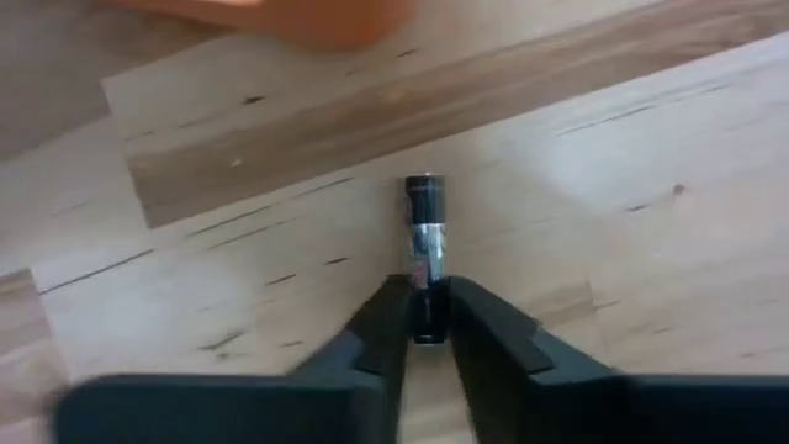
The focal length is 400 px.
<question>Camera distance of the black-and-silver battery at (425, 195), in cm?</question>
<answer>9.3 centimeters</answer>
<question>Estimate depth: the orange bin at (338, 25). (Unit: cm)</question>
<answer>9.4 centimeters</answer>
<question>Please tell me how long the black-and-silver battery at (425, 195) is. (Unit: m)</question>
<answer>0.040 meters</answer>
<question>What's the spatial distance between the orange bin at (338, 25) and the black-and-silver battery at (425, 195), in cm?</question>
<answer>4.5 centimeters</answer>
